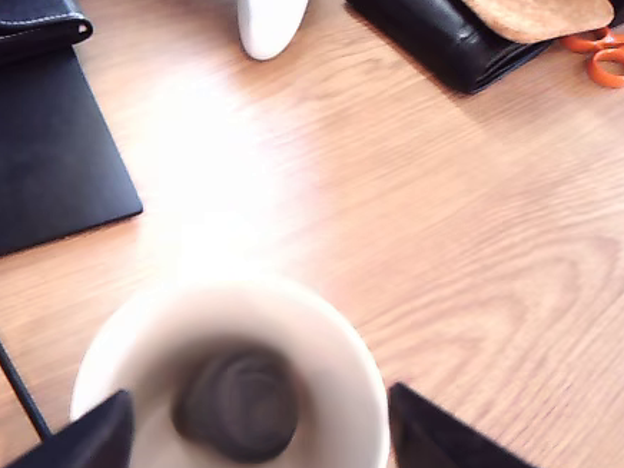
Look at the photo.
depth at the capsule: 21.3cm
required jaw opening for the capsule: 4.0cm
